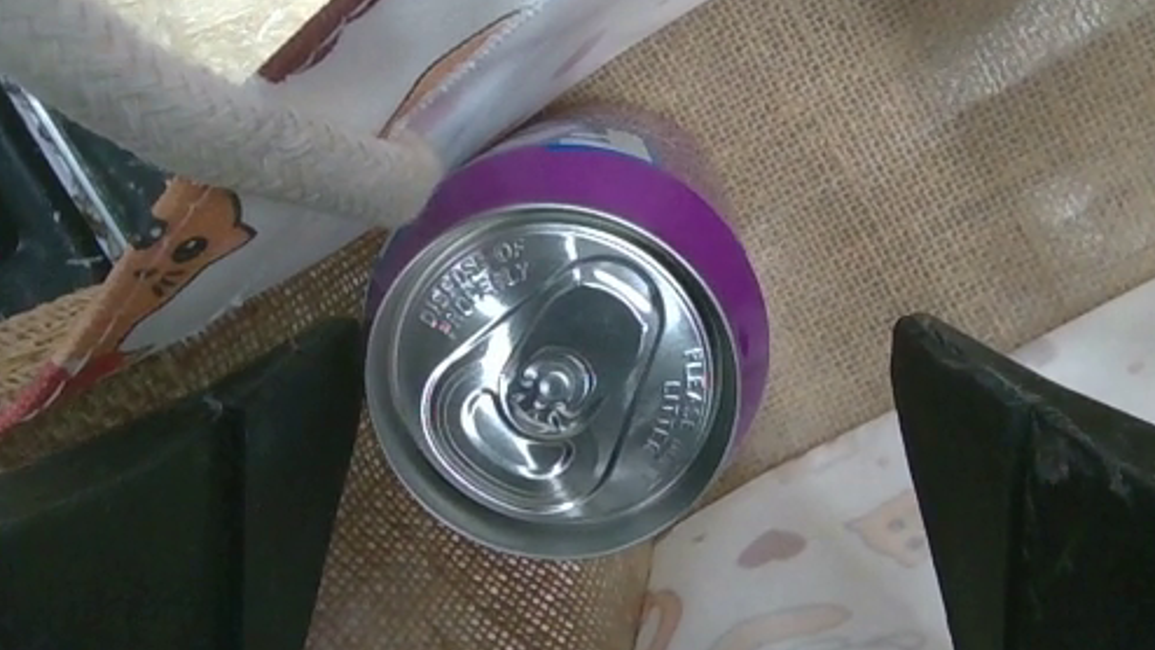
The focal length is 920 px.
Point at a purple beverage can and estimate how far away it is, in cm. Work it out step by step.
Location: (569, 340)
Edge pixels: (470, 163), (655, 533)
Apparent size = sqrt((655 - 470)^2 + (533 - 163)^2) = 414 px
Real size ≈ 6.0 cm
Distance from the camera = focal length * real size / apparent size = 920 * 6.0 / 414 = 13.3 cm
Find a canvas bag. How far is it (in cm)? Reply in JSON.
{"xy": [1057, 68], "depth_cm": 22.6}
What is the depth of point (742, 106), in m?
0.233
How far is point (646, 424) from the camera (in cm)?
13.0
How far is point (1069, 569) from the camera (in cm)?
8.9
